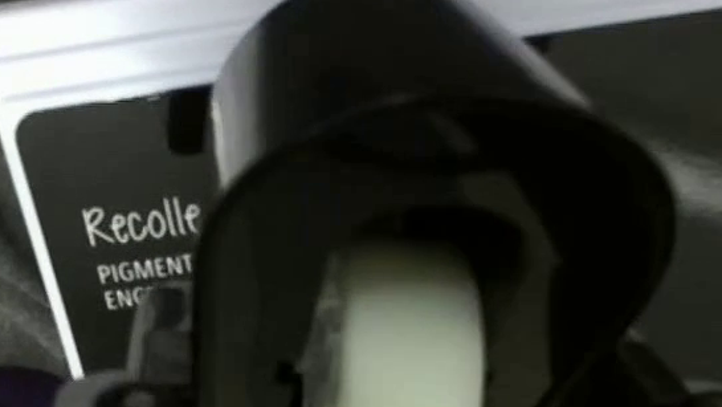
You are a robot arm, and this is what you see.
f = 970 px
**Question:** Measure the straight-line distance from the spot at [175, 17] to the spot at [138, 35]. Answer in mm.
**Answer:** 8mm

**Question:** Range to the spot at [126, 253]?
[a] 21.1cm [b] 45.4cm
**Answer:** a

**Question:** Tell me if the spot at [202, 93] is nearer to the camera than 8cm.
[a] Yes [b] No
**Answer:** b

